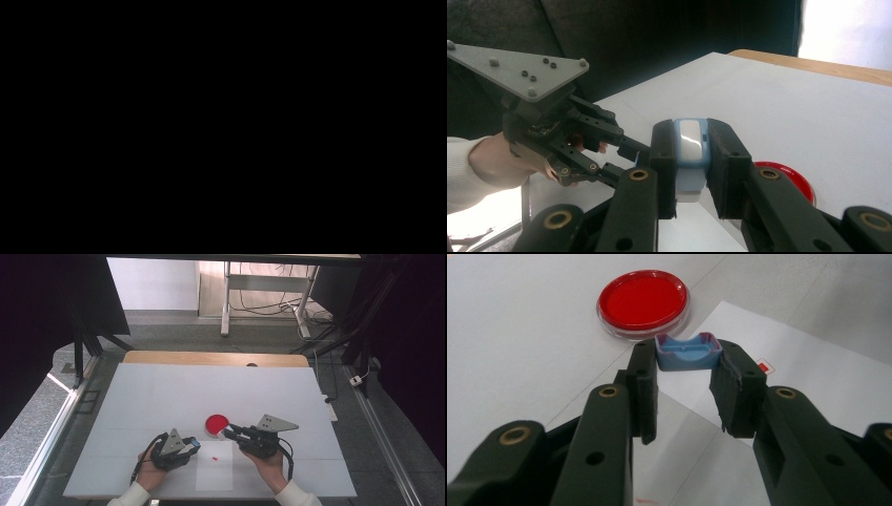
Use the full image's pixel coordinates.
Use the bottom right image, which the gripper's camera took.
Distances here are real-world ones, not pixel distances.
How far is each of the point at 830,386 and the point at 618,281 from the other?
0.186 metres

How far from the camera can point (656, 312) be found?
18.1 cm

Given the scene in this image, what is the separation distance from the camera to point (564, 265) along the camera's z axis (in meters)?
0.254

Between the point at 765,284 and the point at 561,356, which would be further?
the point at 765,284

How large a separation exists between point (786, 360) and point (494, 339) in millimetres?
239

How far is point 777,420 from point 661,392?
98 mm

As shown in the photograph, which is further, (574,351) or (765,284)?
(765,284)

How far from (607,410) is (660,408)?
0.275ft

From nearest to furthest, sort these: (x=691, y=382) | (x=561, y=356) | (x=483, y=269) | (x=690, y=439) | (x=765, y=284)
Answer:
1. (x=690, y=439)
2. (x=691, y=382)
3. (x=561, y=356)
4. (x=765, y=284)
5. (x=483, y=269)

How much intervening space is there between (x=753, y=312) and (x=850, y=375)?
0.085 meters

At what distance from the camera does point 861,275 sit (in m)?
0.210

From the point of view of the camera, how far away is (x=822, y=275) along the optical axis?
0.213 meters

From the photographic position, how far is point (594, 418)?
6.3 cm

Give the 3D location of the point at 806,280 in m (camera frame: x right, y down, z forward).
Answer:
(0.129, -0.092, 0.211)

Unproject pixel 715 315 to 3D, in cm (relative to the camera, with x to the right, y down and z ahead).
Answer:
(4.1, -5.4, 19.2)

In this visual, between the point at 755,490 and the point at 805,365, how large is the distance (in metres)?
0.094

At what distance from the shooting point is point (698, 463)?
128 millimetres

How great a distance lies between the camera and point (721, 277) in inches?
8.72

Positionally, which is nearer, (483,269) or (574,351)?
(574,351)

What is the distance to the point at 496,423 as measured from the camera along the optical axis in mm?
150

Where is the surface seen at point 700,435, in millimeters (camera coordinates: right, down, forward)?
(19, 33, 137)

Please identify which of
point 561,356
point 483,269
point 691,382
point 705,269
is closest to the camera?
point 691,382

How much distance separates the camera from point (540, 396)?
6.30 inches
